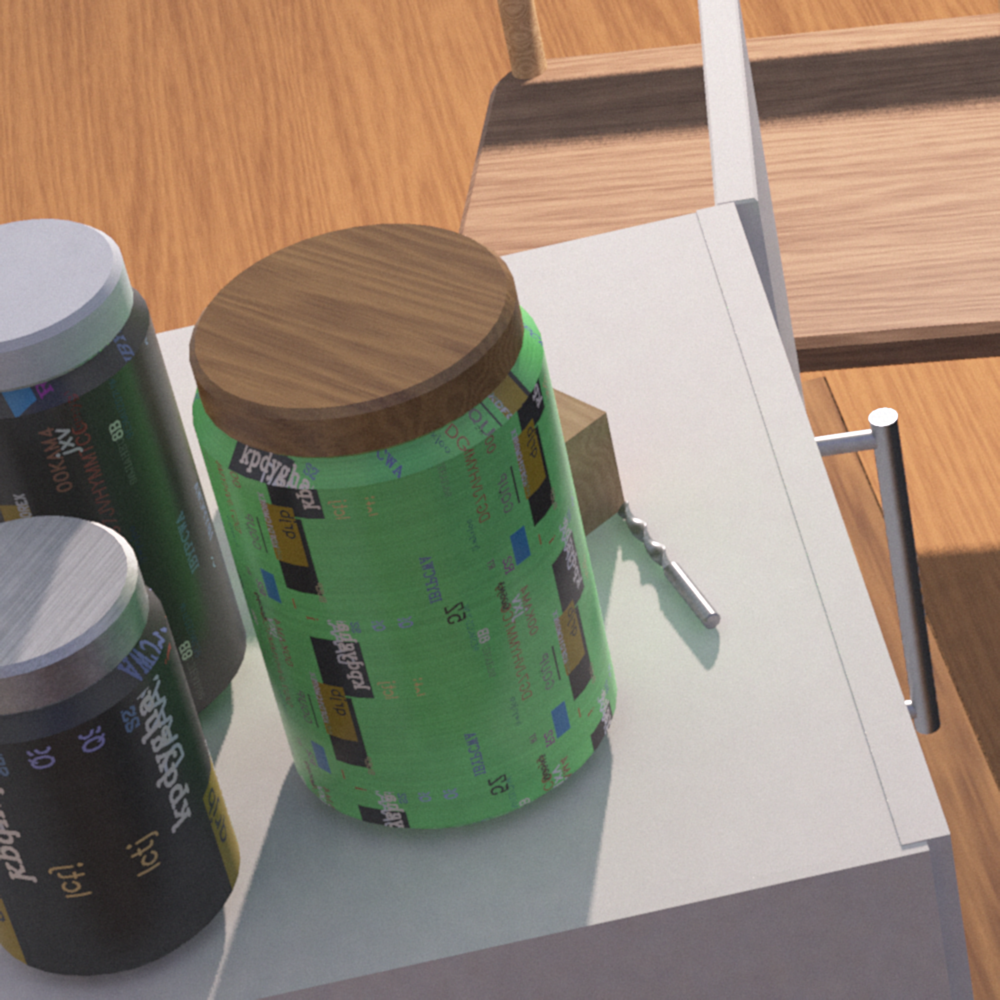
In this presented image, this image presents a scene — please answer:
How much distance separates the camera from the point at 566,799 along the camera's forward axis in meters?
0.869

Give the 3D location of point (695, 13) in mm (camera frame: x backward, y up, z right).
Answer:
(-3570, 521, 209)

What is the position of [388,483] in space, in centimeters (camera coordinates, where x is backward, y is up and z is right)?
(-79.4, 0.4, -2.7)

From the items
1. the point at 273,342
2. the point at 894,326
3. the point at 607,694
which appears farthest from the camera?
the point at 894,326

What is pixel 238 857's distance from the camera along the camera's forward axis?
86.3 centimetres

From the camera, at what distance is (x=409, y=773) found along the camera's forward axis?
33.48 inches

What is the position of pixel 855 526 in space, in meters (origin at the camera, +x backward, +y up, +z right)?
(-1.812, -0.014, 0.193)

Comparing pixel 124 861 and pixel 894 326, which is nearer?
pixel 124 861

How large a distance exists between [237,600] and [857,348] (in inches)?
52.39

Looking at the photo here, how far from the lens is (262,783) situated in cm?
89.7

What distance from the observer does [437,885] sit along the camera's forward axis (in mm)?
853

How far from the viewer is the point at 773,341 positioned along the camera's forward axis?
101.5 cm

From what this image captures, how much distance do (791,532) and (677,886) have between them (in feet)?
0.464

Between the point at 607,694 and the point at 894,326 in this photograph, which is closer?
the point at 607,694

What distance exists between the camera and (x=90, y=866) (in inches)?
32.25

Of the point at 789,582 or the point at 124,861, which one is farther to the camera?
the point at 789,582

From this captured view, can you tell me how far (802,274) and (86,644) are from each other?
1.568 metres

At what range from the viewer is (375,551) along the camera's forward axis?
31.74 inches

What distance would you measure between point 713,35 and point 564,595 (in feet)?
1.248

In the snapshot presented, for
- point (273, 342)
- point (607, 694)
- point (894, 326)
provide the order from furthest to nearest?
point (894, 326)
point (607, 694)
point (273, 342)

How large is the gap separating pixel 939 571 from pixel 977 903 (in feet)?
3.944

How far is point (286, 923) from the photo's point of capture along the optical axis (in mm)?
852

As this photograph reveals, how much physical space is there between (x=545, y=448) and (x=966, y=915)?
79.8 centimetres
